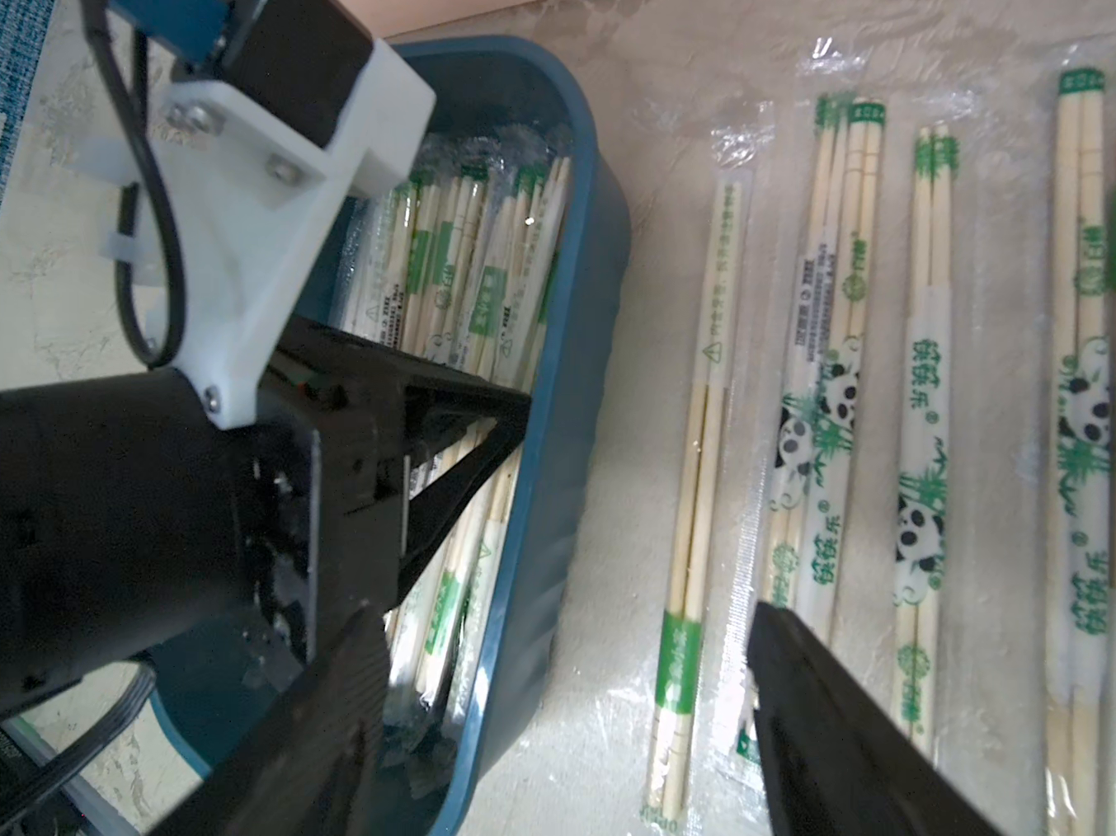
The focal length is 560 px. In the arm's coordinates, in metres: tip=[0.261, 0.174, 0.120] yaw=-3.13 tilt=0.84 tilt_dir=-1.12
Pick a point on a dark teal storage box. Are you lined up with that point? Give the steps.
Dark teal storage box: at (496, 78)
Where the gripper would land if it went straight down: (705, 583)
Error right in the picture: about -0.051 m
Error up in the picture: about 0.158 m
Picture right, in the arm's axes = (cos(yaw), sin(yaw)) = (cos(-3.13), sin(-3.13)) = (-1.000, -0.012)
Picture up, in the arm's axes = (-sin(yaw), cos(yaw)) = (0.012, -1.000)
Move = error right * picture right + error up * picture up = -0.051 * (-1.000, -0.012) + 0.158 * (0.012, -1.000) = (0.053, -0.157) m
Goal = tip + move = (0.261, 0.174) + (0.053, -0.157) = (0.314, 0.017) m
Distance to move = sqrt(0.053^2 + (-0.157)^2) = 0.166 m
Lined up (within 0.02 m)? 0.166 >= 0.02, so no
